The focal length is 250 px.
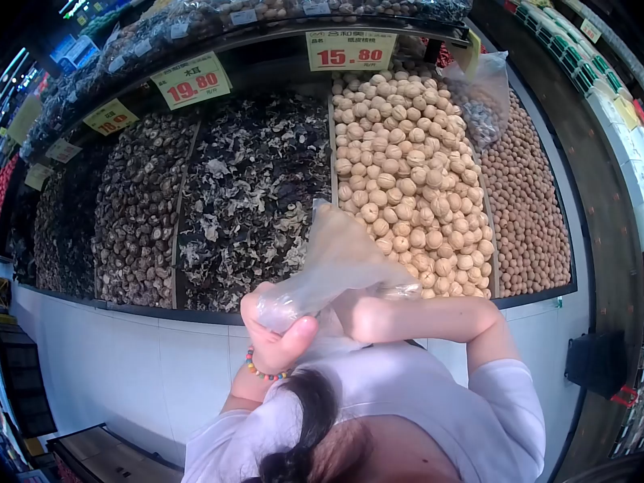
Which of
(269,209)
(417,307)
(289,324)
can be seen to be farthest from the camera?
(269,209)

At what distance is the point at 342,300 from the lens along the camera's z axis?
0.986 ft

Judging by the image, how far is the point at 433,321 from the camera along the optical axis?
0.915 ft

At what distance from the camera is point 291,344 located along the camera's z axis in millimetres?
150

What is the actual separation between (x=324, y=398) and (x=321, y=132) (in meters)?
0.577

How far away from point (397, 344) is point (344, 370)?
0.080m

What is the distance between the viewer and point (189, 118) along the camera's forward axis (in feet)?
2.115

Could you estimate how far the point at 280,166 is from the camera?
0.555 m

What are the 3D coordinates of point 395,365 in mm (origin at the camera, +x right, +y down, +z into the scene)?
(85, 141, 250)

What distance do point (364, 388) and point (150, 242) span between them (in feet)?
2.041

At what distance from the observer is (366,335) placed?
26.9 centimetres

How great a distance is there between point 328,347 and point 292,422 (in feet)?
0.271

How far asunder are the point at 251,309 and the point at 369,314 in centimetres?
15.1

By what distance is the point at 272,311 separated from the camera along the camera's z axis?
0.511 ft

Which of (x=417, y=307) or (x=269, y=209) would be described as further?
(x=269, y=209)

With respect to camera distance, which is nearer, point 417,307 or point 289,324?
point 289,324

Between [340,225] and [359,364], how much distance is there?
0.198 m

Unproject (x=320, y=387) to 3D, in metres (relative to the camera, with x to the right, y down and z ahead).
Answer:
(-0.001, 0.136, 0.201)

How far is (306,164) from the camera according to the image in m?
0.569

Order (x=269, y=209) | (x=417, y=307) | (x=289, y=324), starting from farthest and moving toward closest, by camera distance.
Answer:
(x=269, y=209) → (x=417, y=307) → (x=289, y=324)

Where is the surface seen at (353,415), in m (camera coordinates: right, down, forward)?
(0.030, 0.161, 0.187)

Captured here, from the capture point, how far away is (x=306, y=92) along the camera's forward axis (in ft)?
2.336
